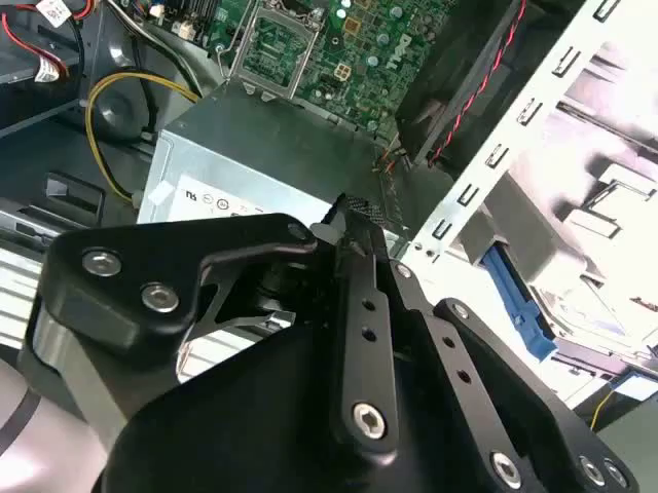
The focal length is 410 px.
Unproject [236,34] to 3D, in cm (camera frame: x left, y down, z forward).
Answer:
(6.6, -15.3, 29.5)

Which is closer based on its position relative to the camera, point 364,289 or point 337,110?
point 364,289

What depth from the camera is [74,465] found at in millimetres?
364

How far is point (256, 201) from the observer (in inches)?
8.59

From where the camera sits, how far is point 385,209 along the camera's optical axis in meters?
0.242

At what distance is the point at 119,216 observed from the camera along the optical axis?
266 millimetres

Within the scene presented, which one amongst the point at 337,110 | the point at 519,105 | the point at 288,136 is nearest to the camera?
the point at 519,105

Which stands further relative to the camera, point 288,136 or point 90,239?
point 288,136

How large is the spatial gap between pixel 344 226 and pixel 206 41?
9.28 inches

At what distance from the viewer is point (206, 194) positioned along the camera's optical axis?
0.217 meters

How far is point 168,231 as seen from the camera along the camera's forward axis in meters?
0.090

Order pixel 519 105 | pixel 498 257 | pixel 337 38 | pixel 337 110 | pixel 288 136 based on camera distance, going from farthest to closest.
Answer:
1. pixel 498 257
2. pixel 337 110
3. pixel 337 38
4. pixel 288 136
5. pixel 519 105

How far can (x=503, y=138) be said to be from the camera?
17.9 cm

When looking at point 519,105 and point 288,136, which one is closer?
point 519,105

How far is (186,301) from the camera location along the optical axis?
7.3 cm

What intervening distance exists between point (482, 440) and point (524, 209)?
26.9 centimetres

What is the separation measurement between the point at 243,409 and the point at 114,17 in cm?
34.0

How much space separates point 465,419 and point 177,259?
6.2cm

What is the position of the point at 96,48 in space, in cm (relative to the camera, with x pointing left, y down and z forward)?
(17.9, -15.2, 31.3)

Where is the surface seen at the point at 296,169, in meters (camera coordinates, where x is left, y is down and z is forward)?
(0.017, -0.042, 0.232)

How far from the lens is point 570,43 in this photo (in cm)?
15.7

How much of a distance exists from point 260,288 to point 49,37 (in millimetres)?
286

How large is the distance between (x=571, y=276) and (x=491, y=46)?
15.5 centimetres
